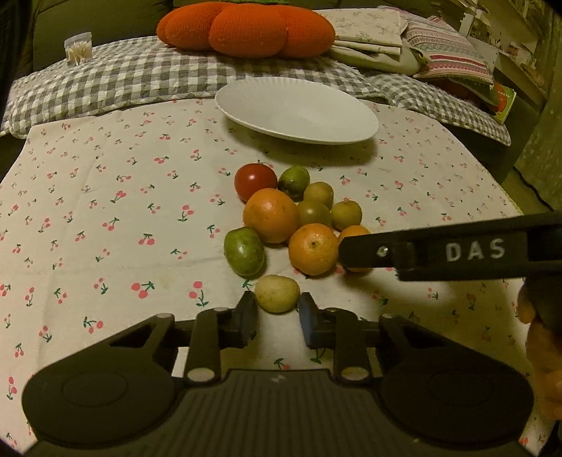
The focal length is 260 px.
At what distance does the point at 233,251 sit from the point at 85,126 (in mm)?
342

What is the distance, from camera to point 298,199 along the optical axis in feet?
0.79

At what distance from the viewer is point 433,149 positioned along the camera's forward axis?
1.215ft

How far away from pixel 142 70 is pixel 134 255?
13.27 inches

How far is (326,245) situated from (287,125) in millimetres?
219

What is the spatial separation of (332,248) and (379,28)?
0.68 meters

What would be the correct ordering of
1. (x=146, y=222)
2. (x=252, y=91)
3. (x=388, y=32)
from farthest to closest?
(x=388, y=32), (x=252, y=91), (x=146, y=222)

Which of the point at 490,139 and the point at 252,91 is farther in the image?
the point at 490,139

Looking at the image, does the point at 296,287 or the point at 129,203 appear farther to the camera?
the point at 129,203

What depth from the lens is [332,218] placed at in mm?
216

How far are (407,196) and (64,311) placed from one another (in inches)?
13.56

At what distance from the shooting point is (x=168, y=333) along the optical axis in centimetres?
8.5

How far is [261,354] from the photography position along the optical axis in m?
0.15

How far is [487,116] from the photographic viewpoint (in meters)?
0.56

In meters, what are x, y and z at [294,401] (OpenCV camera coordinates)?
(0.004, 0.038, 0.051)

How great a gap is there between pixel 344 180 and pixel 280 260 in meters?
0.12

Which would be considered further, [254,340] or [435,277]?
[254,340]

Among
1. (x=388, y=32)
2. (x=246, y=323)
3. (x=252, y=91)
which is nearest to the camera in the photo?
(x=246, y=323)

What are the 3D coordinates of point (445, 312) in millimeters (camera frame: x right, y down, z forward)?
(137, 62, 176)

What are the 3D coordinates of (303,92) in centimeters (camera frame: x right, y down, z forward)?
(4.0, -22.4, 36.3)

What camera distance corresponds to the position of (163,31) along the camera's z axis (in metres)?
0.36

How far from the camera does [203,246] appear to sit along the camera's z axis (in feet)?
0.63

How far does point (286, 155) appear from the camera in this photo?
0.28 m
